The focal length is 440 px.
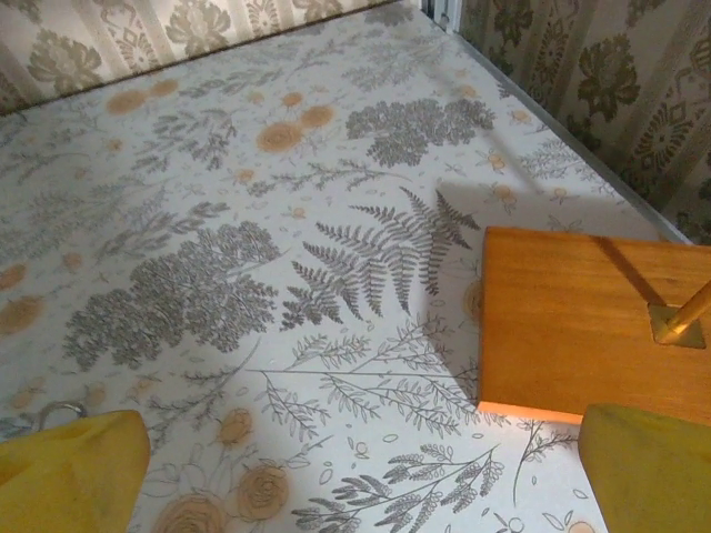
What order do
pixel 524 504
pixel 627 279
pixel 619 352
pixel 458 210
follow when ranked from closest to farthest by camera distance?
pixel 524 504 < pixel 619 352 < pixel 627 279 < pixel 458 210

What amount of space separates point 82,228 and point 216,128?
14.4 centimetres

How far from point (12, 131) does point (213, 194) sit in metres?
0.248

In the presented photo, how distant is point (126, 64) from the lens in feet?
1.529

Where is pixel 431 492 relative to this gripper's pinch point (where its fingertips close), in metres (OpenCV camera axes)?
(0.036, 0.081, 0.128)

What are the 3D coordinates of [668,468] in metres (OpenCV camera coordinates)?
(0.050, 0.032, 0.069)

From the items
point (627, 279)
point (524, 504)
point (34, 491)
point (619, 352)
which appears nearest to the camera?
point (34, 491)

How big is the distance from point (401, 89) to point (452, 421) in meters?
0.310

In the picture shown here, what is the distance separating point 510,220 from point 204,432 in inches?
9.72

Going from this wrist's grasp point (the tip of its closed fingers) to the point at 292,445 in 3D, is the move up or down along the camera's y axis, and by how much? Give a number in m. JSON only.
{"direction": "down", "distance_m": 0.064}

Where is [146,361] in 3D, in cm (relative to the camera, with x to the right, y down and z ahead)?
(-13.6, 6.1, 27.5)

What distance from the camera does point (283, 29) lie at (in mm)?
504

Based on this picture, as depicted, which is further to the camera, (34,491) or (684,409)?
(684,409)

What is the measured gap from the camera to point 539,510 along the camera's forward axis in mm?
213

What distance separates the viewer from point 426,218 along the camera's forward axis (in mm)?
323

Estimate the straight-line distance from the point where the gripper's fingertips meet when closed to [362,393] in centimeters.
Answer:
16.4

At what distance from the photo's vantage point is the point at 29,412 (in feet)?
0.859

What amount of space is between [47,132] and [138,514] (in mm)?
378

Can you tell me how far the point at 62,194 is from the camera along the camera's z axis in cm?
36.9

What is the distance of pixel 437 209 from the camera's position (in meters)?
0.327

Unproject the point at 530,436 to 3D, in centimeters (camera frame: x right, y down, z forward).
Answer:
(9.3, 9.2, 23.2)

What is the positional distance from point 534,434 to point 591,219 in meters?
0.164

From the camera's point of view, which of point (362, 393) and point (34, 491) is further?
point (362, 393)

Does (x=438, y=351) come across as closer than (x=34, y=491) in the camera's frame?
No

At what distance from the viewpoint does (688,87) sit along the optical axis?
306 millimetres

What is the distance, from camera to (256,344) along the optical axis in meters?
0.276

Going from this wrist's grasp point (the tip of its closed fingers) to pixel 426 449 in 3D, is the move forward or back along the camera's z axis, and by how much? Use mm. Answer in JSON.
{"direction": "forward", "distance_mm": 140}
